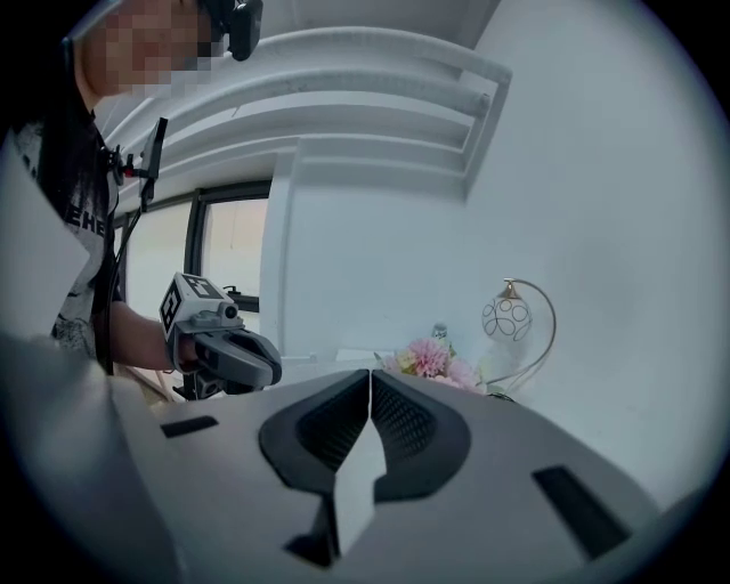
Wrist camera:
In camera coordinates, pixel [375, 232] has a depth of 33.1 inches.
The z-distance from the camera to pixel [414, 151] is 32.3 inches.
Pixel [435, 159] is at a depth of 32.5 inches.
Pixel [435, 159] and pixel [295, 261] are 38.3 inches apart.
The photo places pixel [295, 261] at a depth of 33.0 inches.
